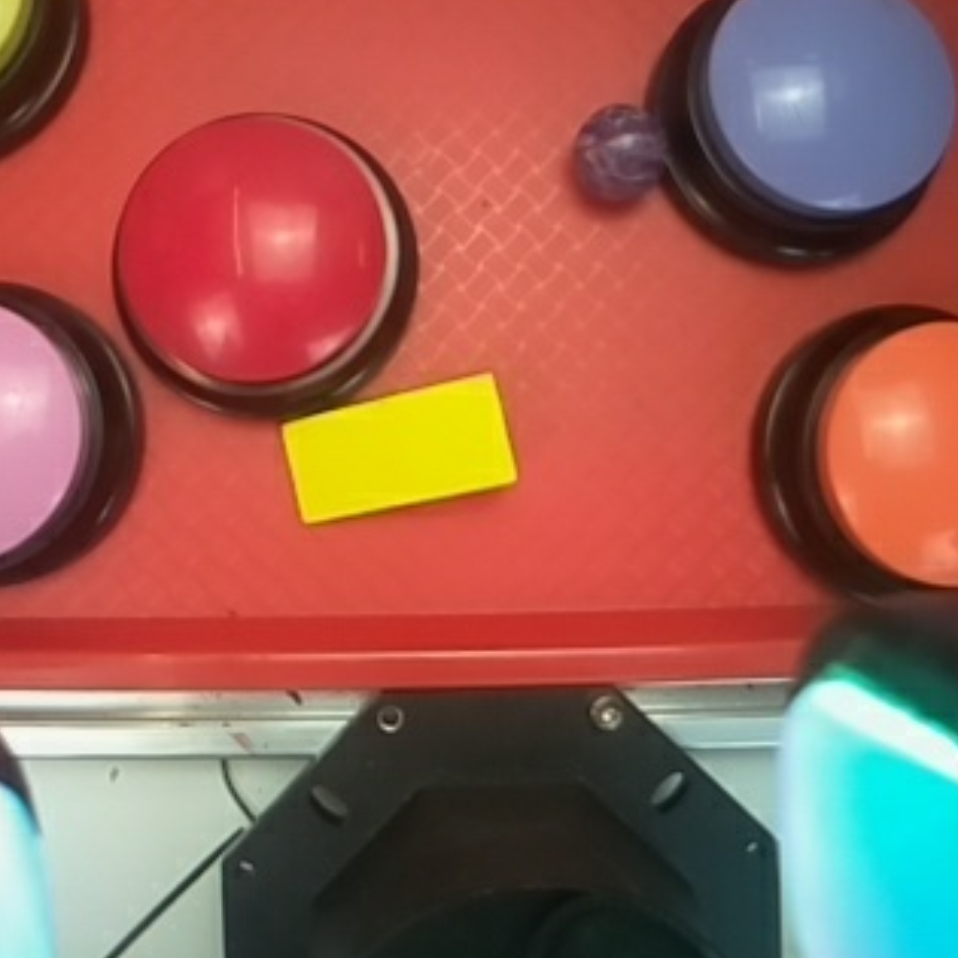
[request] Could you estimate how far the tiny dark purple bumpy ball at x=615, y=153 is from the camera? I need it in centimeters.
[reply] 27.6 centimeters
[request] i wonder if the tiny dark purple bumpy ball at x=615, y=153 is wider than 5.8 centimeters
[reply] no
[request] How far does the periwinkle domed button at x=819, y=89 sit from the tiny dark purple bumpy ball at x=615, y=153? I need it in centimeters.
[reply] 5.7 centimeters
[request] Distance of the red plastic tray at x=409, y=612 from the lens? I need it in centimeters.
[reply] 29.2 centimeters
